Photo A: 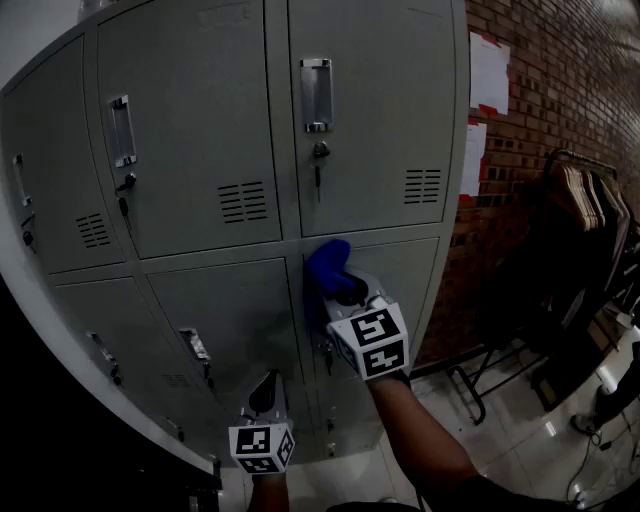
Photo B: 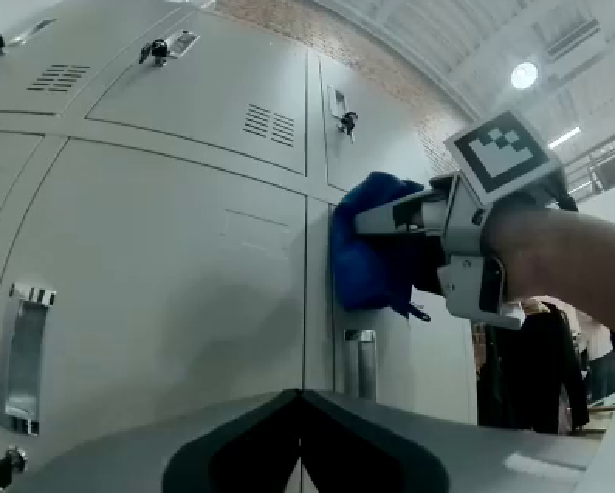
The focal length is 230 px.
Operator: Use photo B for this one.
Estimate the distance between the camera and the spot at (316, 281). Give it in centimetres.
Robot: 22.9cm
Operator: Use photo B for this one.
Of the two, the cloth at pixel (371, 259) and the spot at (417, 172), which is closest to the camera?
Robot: the cloth at pixel (371, 259)
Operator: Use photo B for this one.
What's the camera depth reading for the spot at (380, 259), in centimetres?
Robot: 22.5cm
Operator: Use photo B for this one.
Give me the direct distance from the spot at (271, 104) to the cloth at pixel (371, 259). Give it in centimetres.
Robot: 26.2cm
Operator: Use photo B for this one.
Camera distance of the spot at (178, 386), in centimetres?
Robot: 13.6cm
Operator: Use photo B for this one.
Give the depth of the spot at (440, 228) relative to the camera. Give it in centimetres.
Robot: 18.0cm
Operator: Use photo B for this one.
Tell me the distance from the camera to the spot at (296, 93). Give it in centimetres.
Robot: 36.2cm
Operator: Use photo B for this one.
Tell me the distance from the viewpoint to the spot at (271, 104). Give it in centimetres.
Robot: 31.7cm
